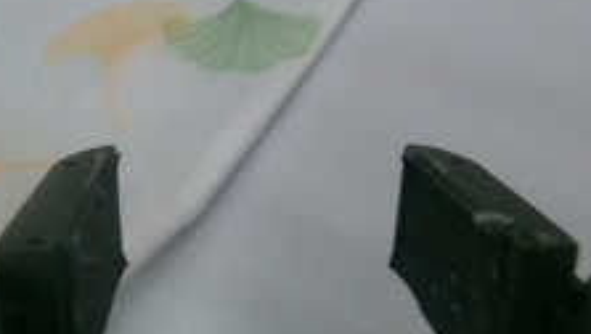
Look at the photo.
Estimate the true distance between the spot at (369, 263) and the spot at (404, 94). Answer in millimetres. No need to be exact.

60

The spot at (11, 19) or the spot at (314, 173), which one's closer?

spot at (314, 173)

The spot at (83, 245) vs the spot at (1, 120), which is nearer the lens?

spot at (83, 245)

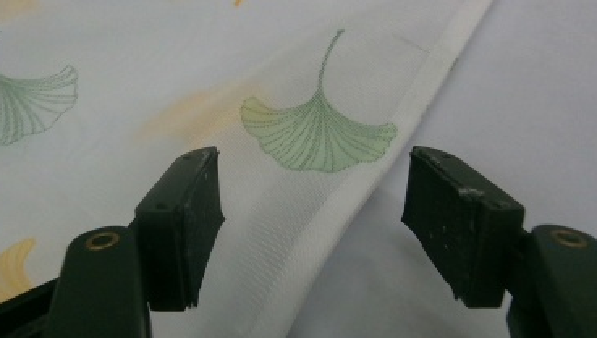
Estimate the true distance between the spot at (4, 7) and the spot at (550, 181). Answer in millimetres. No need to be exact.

260

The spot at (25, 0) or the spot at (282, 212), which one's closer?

spot at (282, 212)

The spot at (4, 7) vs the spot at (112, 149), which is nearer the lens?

spot at (112, 149)

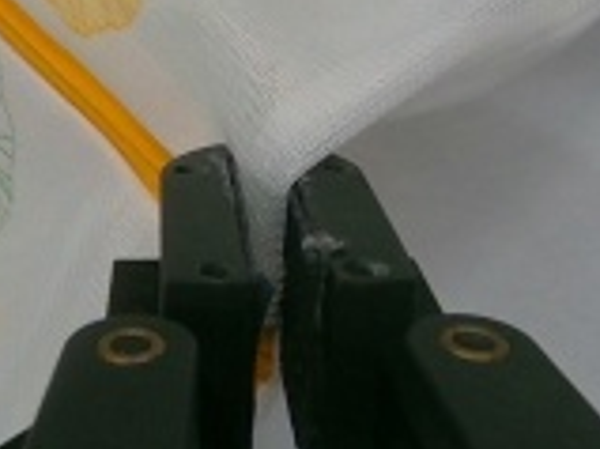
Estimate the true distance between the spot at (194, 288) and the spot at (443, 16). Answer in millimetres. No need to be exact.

80

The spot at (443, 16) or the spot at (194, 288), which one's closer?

spot at (194, 288)

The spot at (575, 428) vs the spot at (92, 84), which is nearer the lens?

spot at (575, 428)

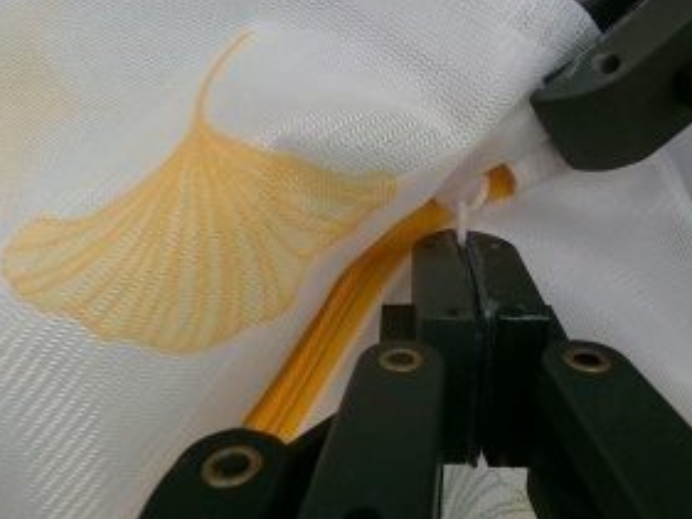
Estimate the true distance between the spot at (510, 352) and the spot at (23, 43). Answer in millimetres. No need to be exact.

142

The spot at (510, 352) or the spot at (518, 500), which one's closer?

spot at (510, 352)

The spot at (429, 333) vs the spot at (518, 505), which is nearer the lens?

spot at (429, 333)

